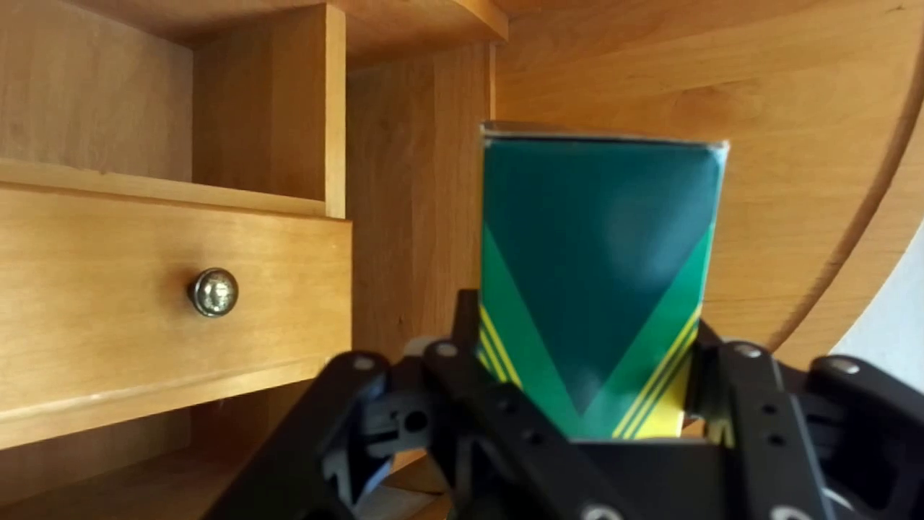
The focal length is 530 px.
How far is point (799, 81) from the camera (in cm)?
30.2
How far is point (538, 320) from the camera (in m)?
0.130
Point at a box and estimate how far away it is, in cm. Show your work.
Position in the image: (601, 201)
Opposite edges: (481, 276), (702, 294)
Size in the image = √((702 - 481)² + (294 - 276)²) = 222 px
Actual size ≈ 5.3 cm
Depth = focal length · actual size / size in the image = 530 · 5.3 / 222 = 12.7 cm
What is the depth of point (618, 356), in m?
0.131
